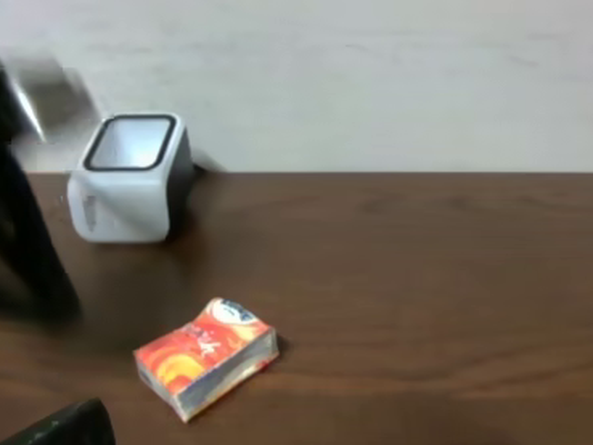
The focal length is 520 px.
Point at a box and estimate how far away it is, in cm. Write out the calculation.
Location: (206, 359)
Edge pixels: (187, 324), (232, 388)
Size in pixels = √((232 − 187)² + (388 − 324)²) = 78 px
Actual size ≈ 4.9 cm
Distance from the camera = focal length × actual size ÷ size in pixels = 520 × 4.9 ÷ 78 = 32.7 cm
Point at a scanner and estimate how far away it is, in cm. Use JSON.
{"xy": [132, 175], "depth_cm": 44.0}
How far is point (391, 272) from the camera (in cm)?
42.5
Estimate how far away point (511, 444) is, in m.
0.283
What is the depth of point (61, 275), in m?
0.250
